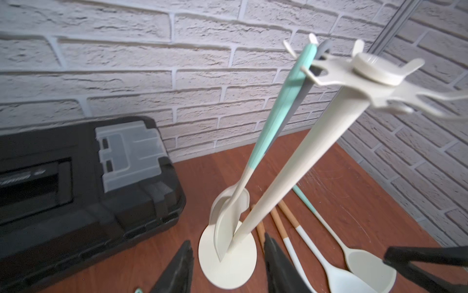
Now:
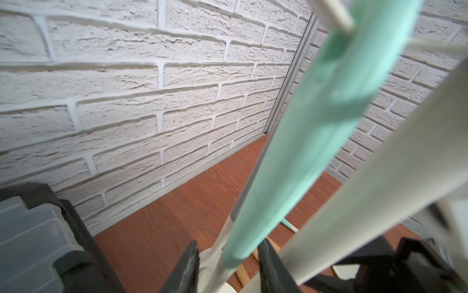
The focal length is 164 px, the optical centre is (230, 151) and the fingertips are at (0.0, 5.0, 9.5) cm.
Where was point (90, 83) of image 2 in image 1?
[186, 58]
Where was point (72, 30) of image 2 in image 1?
[185, 22]
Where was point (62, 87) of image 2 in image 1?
[172, 59]
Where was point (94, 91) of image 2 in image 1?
[188, 63]
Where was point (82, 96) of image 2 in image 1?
[181, 66]
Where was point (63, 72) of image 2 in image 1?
[174, 49]
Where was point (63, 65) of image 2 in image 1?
[176, 44]
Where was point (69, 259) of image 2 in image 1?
[165, 159]
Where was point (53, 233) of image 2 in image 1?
[157, 145]
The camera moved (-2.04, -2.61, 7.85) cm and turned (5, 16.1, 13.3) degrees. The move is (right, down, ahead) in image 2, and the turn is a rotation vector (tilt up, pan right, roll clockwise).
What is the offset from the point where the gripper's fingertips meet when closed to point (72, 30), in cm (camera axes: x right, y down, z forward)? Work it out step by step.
Same point in image 1: (185, 22)
Lens distortion: small, but non-square pixels can throw off triangulation
Depth by eye ~ 18.6 cm
Right of the camera ~ -17.9 cm
Down from the camera ~ -12.8 cm
Offset = (right, down, depth) - fingertips = (-17.9, -12.8, 18.6) - (0.0, 5.0, 9.5) = (-17.9, -17.8, 9.1) cm
If I closed now, would that point be between the fingertips? no
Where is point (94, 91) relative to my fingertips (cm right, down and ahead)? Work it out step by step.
Same point in image 1: (188, 63)
Lens distortion: small, but non-square pixels can throw off triangulation
Depth by eye ~ 23.1 cm
Right of the camera ~ -19.1 cm
Down from the camera ~ -7.9 cm
Offset = (right, down, depth) - fingertips = (-19.1, -7.9, 23.1) - (0.0, 5.0, 9.5) = (-19.1, -12.9, 13.6) cm
If I closed now, would that point be between the fingertips? no
